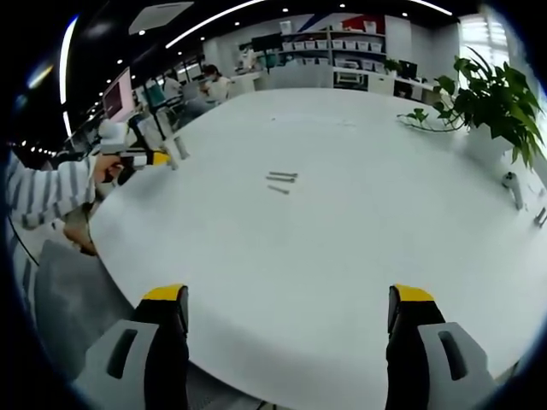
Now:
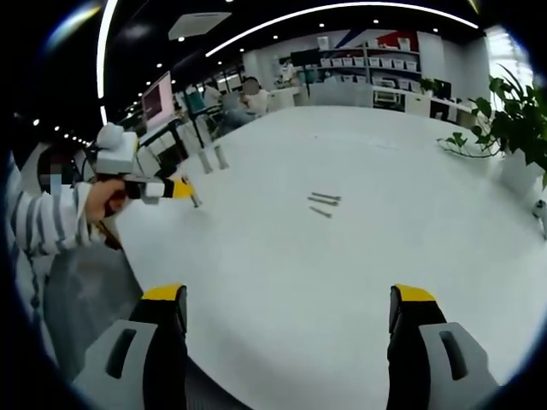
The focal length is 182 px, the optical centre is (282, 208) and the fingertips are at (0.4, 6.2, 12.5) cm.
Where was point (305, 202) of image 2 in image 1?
[263, 182]
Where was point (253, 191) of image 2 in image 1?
[214, 177]
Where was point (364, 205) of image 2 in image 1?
[322, 180]
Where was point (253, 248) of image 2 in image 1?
[217, 231]
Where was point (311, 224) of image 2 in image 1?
[270, 203]
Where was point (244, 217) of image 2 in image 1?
[207, 202]
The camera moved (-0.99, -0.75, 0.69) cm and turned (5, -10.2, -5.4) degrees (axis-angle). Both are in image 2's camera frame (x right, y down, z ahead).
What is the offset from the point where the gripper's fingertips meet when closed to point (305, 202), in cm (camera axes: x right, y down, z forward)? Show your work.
Match in image 1: (263, 182)
Lens distortion: small
Without the rotation = (263, 182) rotated by (-5, 10.2, 5.4) degrees = (297, 198)
Parallax in x = 297 − 305 = -8 px, too small to triangulate
Estimated depth ≈ 30.1 cm
Right of the camera = (x − centre x) × depth / focal length = (305 − 282) × 30.1 / 182 = 3.8 cm
Down from the camera = (y − centre y) × depth / focal length = (202 − 208) × 30.1 / 182 = -1.0 cm
From the fingertips = (right, down, depth) − fingertips = (3.8, -1.0, 30.1) − (0.4, 6.2, 12.5) = (3.4, -7.2, 17.6) cm
Would the fingertips close on that exact spot? no
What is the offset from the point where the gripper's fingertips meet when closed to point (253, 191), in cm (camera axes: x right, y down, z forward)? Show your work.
Match in image 1: (214, 177)
Lens distortion: small
Without the rotation = (214, 177) rotated by (-5, 10.2, 5.4) degrees = (252, 190)
Parallax in x = 252 − 253 = -1 px, too small to triangulate
Estimated depth ≈ 35.9 cm
Right of the camera = (x − centre x) × depth / focal length = (253 − 282) × 35.9 / 182 = -5.7 cm
Down from the camera = (y − centre y) × depth / focal length = (191 − 208) × 35.9 / 182 = -3.4 cm
From the fingertips = (right, down, depth) − fingertips = (-5.7, -3.4, 35.9) − (0.4, 6.2, 12.5) = (-6.1, -9.6, 23.4) cm
Would the fingertips close on that exact spot? no
